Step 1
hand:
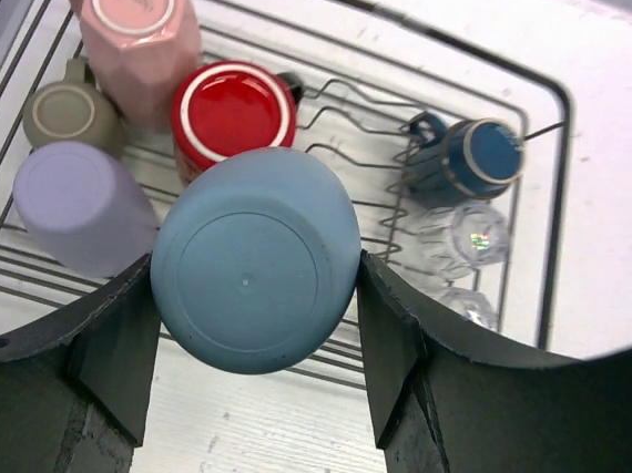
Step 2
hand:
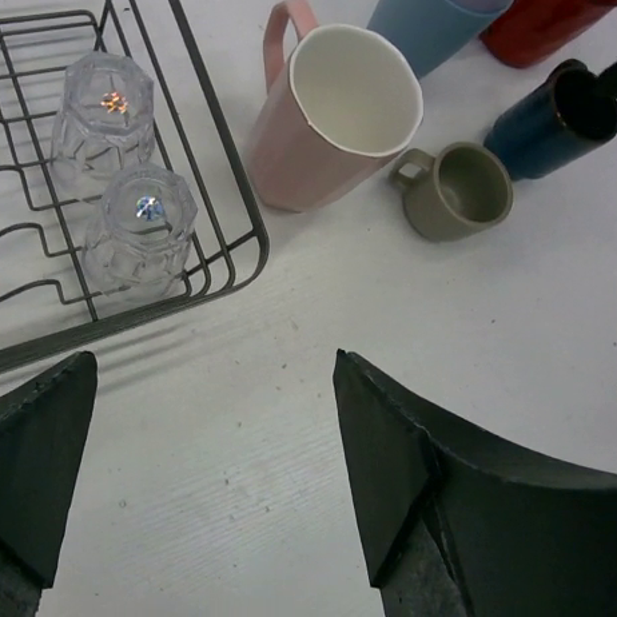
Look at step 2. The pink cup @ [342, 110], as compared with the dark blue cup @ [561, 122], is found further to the left in the image.
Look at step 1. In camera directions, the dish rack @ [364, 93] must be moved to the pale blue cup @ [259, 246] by 85 mm left, 124 mm down and 310 mm back.
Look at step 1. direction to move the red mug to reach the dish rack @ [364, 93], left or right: right
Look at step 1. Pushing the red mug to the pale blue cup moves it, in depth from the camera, closer
